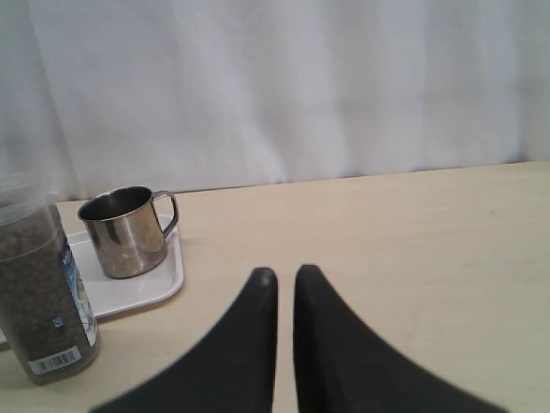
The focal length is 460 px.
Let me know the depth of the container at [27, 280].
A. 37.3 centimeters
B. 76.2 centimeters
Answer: A. 37.3 centimeters
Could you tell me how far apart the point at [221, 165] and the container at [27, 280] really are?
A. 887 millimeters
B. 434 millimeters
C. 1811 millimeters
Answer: B. 434 millimeters
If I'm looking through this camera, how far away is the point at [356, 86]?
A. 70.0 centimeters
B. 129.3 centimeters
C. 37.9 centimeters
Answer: A. 70.0 centimeters
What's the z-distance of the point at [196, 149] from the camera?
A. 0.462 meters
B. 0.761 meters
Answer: B. 0.761 meters
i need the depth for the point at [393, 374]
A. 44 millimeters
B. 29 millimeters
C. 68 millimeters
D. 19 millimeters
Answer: C. 68 millimeters
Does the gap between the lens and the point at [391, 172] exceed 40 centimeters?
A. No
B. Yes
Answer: B. Yes
